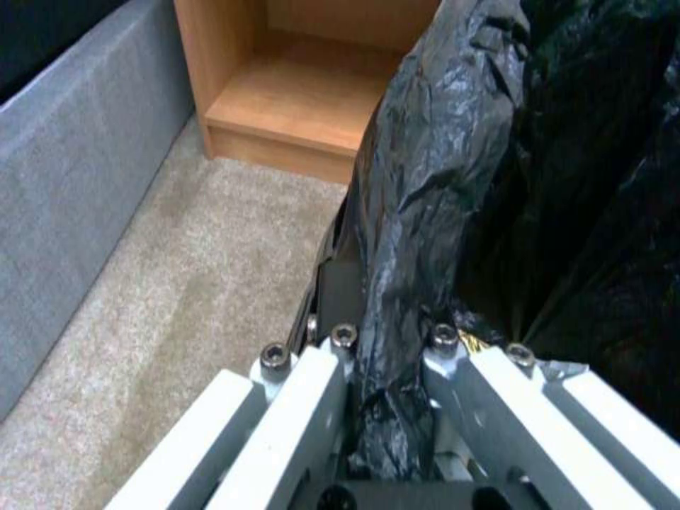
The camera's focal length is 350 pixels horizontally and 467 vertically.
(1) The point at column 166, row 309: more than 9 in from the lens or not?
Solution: Yes
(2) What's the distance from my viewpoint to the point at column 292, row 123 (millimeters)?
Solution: 595 mm from the camera.
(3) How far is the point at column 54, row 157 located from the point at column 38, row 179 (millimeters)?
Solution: The distance is about 29 mm.
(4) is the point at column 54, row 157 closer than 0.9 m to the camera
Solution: Yes
